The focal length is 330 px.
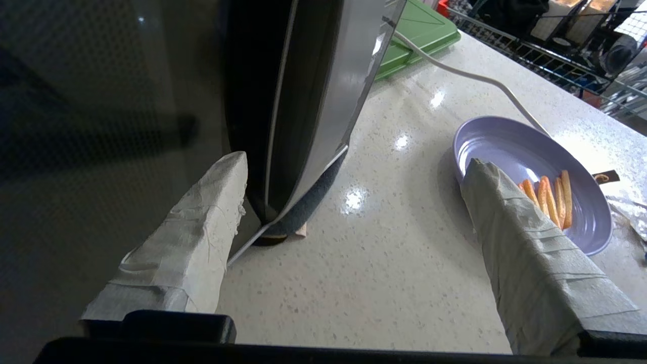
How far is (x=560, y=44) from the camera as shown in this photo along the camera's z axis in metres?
0.92

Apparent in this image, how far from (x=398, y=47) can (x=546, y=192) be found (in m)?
0.29

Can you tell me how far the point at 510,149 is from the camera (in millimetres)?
442

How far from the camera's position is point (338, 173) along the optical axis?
0.35 meters

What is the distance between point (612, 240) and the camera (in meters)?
0.39

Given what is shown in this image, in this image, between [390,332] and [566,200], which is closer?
[390,332]

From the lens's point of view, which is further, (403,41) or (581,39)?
(581,39)

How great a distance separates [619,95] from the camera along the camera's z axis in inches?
35.51

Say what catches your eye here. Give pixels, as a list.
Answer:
- white cord (487, 80)

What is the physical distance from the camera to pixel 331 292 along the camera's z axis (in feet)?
0.90

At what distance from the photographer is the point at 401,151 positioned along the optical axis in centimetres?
39.9

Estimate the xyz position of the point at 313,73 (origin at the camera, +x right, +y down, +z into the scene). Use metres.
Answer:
(-0.005, -0.043, 0.126)

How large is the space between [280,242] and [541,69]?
1.03 m

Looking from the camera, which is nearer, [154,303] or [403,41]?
[154,303]

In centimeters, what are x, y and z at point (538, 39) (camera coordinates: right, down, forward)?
(61.9, -41.6, 93.7)

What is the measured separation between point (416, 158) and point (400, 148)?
23 mm

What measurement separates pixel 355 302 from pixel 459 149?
24.4 cm

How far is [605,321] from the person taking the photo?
0.07 meters
